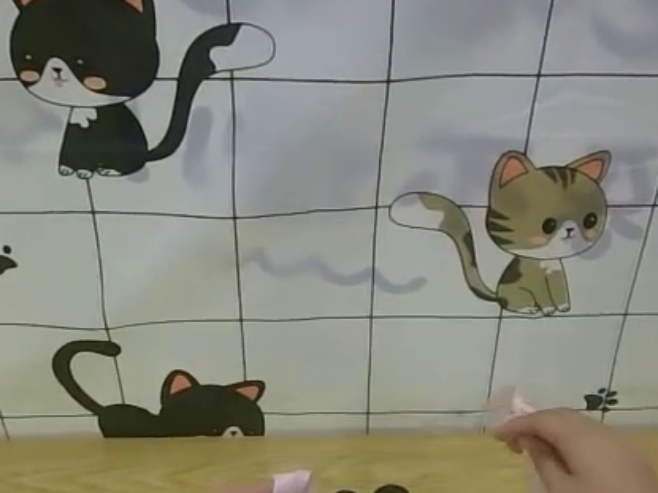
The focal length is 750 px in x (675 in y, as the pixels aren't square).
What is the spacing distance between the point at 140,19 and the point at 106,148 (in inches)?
4.38

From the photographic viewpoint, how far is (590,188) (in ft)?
2.107

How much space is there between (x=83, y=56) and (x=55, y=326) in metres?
0.259

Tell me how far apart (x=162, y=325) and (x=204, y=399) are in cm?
9.5

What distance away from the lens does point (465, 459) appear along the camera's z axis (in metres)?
0.699

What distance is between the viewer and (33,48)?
55.8cm

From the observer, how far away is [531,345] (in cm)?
71.0

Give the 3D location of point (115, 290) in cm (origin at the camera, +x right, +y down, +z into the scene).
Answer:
(-18.7, 4.3, 65.7)

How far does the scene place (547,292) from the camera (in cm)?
68.6

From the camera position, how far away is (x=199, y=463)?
2.322 ft

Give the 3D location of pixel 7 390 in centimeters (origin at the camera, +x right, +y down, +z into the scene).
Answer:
(-30.2, 15.0, 69.5)

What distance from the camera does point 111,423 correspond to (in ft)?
2.379

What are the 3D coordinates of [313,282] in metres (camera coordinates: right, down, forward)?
(-0.014, 0.037, 0.666)

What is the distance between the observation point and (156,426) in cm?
72.6

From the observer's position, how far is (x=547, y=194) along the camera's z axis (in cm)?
64.4
